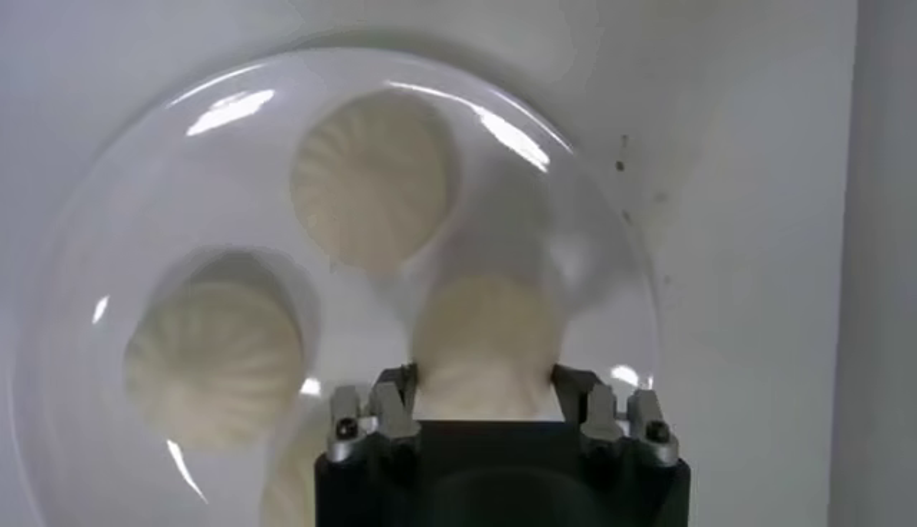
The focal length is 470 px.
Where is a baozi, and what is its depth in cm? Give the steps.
Position in the image: (486, 347)
Endpoints: (413, 347), (559, 347)
Size in the image = 559 - 413 = 146 px
Real size ≈ 7.3 cm
Distance = focal length * real size / size in the image = 470 * 7.3 / 146 = 23.5 cm
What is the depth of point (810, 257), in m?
0.29
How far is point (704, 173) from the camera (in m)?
0.28
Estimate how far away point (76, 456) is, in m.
0.23
